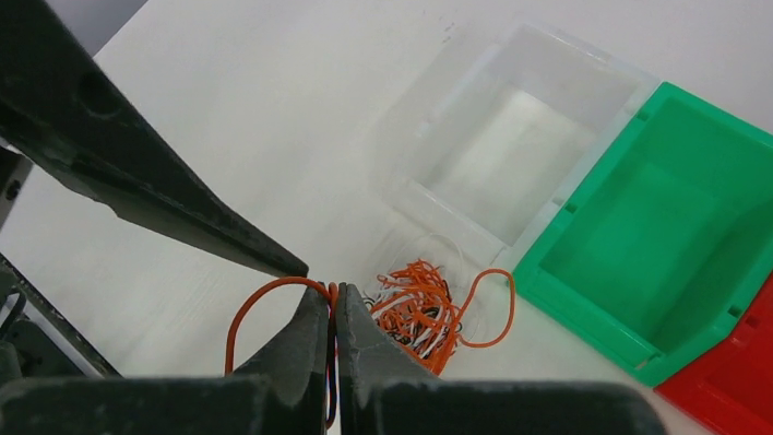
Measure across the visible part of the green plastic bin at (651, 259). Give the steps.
True span: about 18.5 cm
Edges: (591, 344), (750, 124)
Span in pixels = sqrt((750 - 591)^2 + (344 - 124)^2) = 271 px
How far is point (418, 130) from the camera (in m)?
0.364
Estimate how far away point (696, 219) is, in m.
0.379
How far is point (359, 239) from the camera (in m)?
0.422
